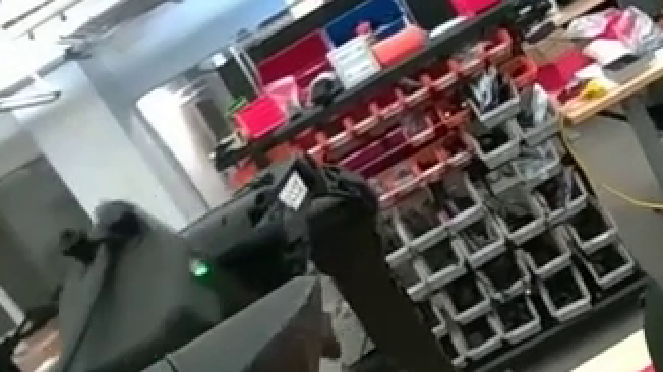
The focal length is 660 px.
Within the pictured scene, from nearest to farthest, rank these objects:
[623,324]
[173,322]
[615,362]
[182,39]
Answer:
[173,322] → [615,362] → [623,324] → [182,39]

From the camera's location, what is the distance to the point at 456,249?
7.315 feet

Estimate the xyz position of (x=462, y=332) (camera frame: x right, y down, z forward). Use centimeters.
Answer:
(47.3, 52.4, 231.1)

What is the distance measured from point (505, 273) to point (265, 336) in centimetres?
228.0

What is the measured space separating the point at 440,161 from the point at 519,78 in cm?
38.7

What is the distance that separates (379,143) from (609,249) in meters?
0.895

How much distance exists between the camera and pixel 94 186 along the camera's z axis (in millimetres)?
5066

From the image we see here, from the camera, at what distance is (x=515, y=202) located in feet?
7.302

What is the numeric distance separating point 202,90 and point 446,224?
10.720 feet

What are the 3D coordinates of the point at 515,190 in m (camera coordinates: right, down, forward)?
(0.636, 0.014, 2.205)

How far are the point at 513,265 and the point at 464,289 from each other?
7.57 inches

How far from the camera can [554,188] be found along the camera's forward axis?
2.214 m

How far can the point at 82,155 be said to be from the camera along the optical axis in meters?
5.077

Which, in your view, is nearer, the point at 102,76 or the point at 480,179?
the point at 480,179

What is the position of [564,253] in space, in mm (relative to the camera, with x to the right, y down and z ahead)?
(814, 235, 2210)

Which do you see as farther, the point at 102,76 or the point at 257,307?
the point at 102,76

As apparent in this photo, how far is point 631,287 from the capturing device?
2185 mm

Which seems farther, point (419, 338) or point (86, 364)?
point (419, 338)

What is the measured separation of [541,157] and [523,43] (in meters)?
0.428

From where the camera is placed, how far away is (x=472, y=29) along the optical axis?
2.093 m

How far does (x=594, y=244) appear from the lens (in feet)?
7.183

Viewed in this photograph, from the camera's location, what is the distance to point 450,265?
89.10 inches

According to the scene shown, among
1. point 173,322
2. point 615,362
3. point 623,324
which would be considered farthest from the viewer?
point 623,324
